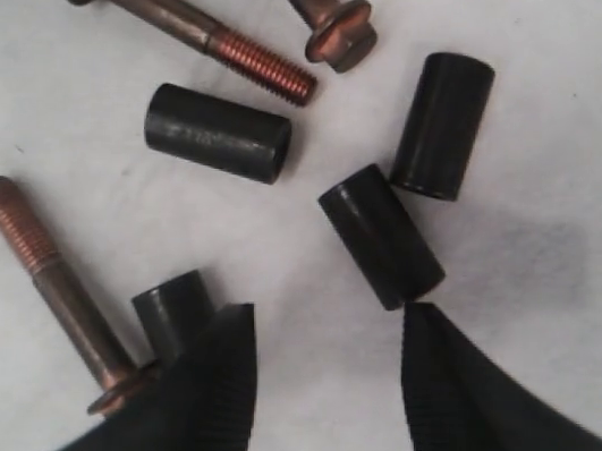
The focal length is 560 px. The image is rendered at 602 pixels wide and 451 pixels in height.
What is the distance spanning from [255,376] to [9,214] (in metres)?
0.08

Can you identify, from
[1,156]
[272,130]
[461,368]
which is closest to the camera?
[461,368]

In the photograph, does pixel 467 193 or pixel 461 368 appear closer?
pixel 461 368

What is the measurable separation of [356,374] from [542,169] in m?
0.07

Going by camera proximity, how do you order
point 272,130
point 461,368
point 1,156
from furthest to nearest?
1. point 1,156
2. point 272,130
3. point 461,368

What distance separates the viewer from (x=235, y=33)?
13.6 centimetres

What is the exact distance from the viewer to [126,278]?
5.93 inches

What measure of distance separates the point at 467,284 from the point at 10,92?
0.426 feet

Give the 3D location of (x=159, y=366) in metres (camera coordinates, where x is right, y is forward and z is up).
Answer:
(-0.034, 0.139, -0.034)

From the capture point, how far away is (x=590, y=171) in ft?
0.46

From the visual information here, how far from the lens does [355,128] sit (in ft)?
0.47

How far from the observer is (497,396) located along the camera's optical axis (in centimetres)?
8.0

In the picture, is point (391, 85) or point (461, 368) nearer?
point (461, 368)

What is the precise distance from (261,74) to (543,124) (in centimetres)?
7.3

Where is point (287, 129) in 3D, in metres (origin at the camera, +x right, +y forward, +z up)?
(-0.003, 0.135, 0.023)

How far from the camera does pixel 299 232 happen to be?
147 millimetres

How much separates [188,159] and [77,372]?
65 mm

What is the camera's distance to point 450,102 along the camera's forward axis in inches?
4.98

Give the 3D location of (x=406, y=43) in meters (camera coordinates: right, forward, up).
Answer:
(0.027, 0.143, 0.047)

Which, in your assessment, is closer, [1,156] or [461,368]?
[461,368]

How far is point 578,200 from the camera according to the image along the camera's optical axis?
141 mm

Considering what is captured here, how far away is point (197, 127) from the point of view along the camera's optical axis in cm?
13.3

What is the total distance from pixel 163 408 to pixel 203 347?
0.060ft
